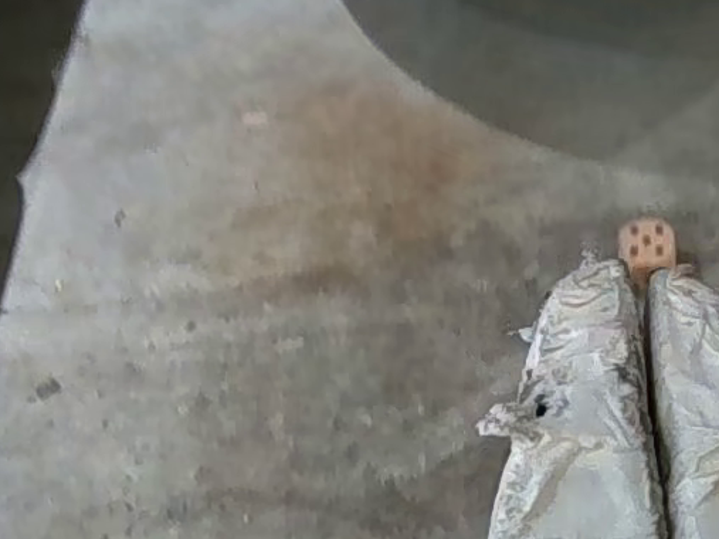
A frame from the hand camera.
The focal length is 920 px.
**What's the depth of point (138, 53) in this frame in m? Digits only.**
1.148

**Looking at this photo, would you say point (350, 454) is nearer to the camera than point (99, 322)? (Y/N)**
Y

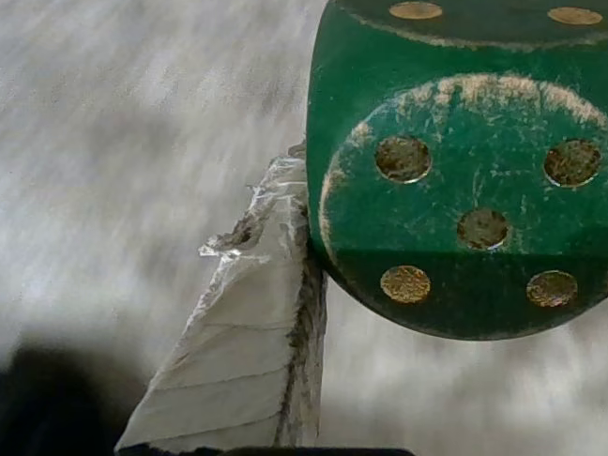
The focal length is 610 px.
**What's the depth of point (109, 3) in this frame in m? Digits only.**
0.303

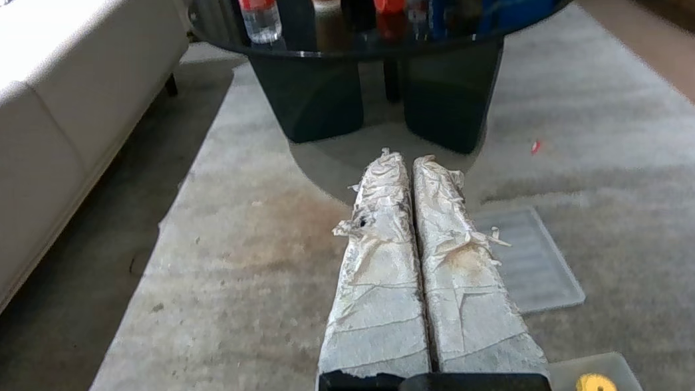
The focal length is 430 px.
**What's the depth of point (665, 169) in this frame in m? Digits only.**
1.056

